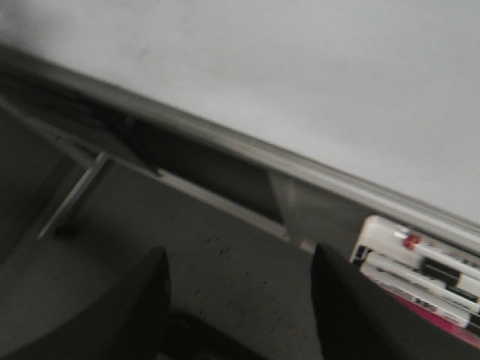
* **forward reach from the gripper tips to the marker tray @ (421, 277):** 19.5 cm
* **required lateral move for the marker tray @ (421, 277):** right
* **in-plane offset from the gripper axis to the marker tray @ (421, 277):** right by 17.2 cm and down by 14.7 cm
